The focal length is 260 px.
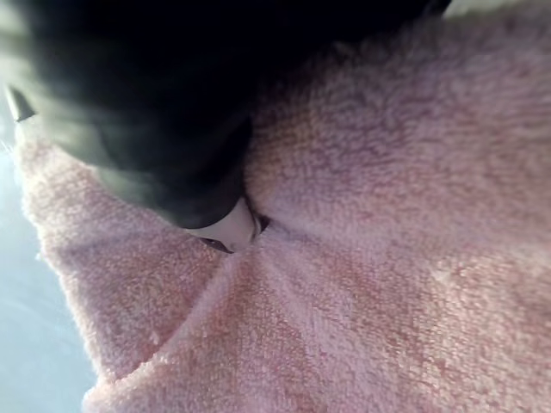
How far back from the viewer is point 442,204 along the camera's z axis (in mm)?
80

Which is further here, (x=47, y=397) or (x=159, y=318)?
(x=47, y=397)

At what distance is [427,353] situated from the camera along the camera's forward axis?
8.7cm

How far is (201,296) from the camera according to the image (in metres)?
0.101

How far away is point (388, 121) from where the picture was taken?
7.9cm

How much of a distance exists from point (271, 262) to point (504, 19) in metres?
0.095

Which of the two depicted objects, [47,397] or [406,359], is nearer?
[406,359]

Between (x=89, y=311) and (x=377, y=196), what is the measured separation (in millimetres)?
104

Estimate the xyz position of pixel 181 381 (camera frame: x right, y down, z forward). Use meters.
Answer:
(-0.032, 0.062, 0.096)

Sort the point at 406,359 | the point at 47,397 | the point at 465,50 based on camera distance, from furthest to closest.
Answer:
the point at 47,397 → the point at 406,359 → the point at 465,50

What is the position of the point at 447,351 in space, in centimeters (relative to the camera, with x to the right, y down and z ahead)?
(6.0, 4.6, 8.7)

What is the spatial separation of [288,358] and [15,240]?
0.615ft

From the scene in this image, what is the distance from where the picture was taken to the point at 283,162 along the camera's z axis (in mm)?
87

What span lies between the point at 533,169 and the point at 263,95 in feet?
0.265

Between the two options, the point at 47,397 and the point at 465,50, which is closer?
the point at 465,50

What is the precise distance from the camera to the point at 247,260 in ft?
0.333

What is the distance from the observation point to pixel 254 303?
0.340ft

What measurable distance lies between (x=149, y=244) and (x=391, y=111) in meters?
0.090

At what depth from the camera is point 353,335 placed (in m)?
0.094

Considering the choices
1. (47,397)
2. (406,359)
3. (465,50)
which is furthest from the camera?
(47,397)

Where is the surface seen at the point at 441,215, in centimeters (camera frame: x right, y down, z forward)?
(5.4, 0.0, 8.1)

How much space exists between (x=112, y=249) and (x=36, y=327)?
5.94 inches

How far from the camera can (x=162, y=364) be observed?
96 millimetres
